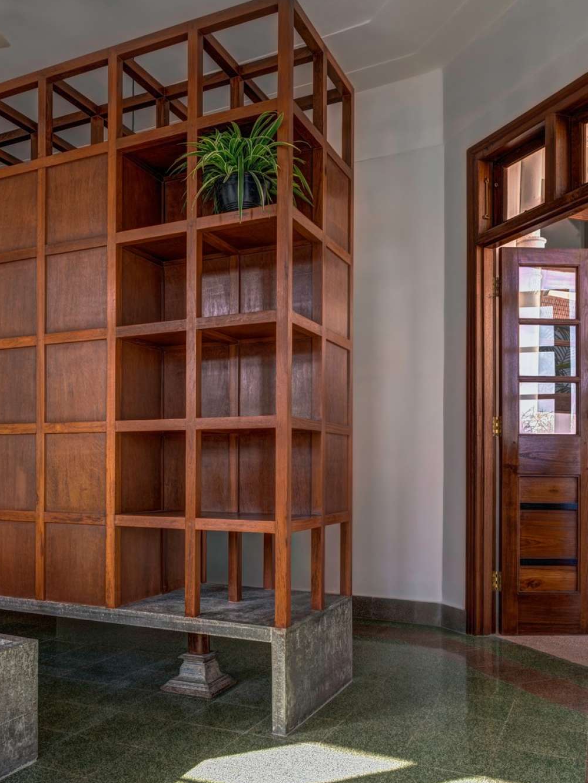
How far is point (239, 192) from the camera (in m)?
3.010
